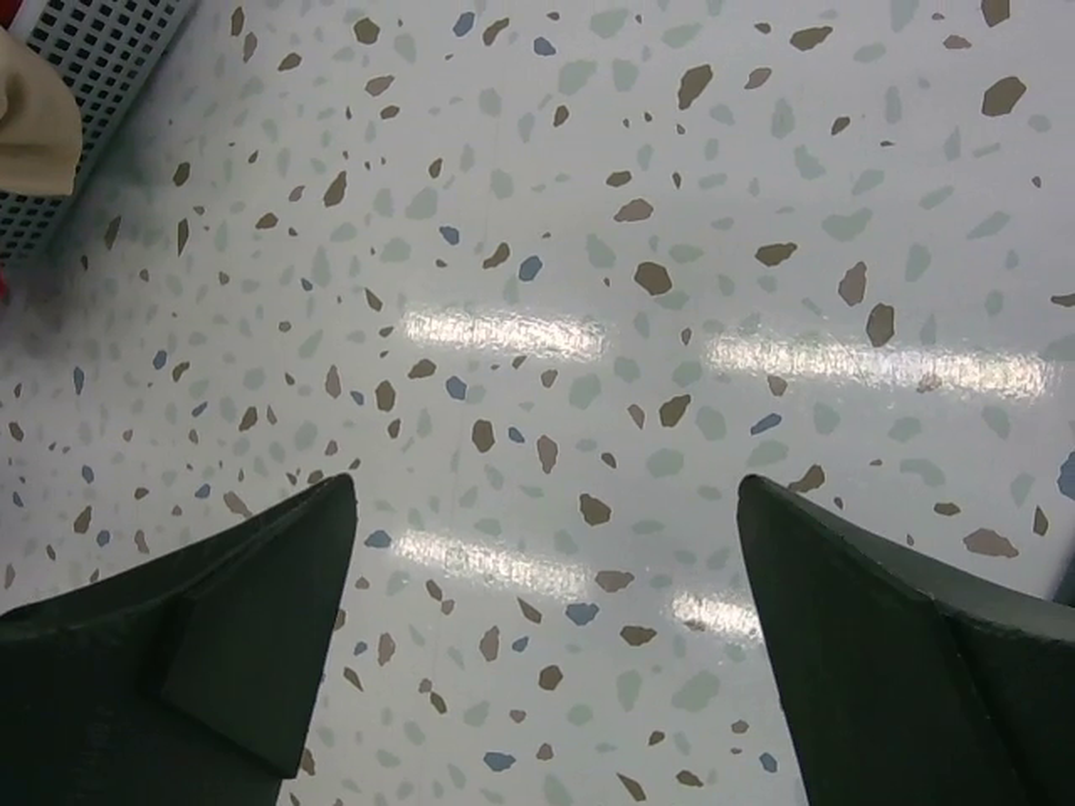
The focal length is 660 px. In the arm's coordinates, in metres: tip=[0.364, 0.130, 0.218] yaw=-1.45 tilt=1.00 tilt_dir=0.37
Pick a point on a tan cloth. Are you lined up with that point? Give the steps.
Tan cloth: pixel (39, 109)
Spot straight below the gripper: (693, 477)
Error right in the image: about -0.356 m
Error up in the image: about 0.214 m
Image right, in the arm's axes = (cos(yaw), sin(yaw)) = (cos(-1.45), sin(-1.45)) = (0.121, -0.993)
Image up, in the arm's axes = (-sin(yaw), cos(yaw)) = (0.993, 0.121)
Move = error right * image right + error up * image up = -0.356 * (0.121, -0.993) + 0.214 * (0.993, 0.121) = (0.169, 0.379) m
Goal = tip + move = (0.364, 0.130) + (0.169, 0.379) = (0.533, 0.509) m
Distance to move = sqrt(0.169^2 + 0.379^2) = 0.415 m
Lined up (within 0.02 m)? 0.415 >= 0.02, so no
